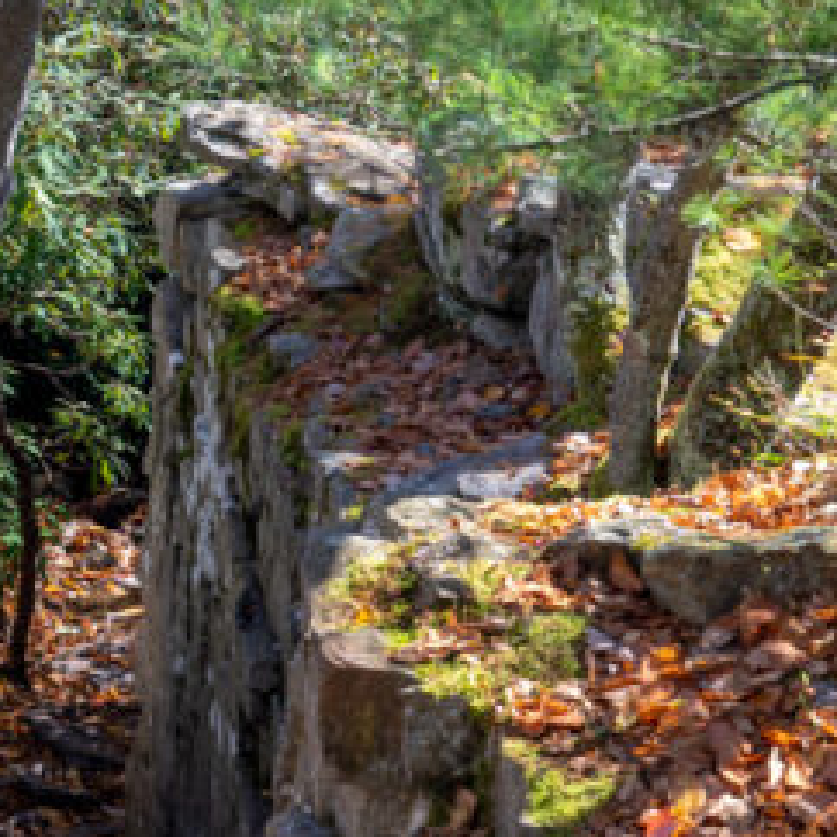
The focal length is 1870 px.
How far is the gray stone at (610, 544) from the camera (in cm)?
561.3
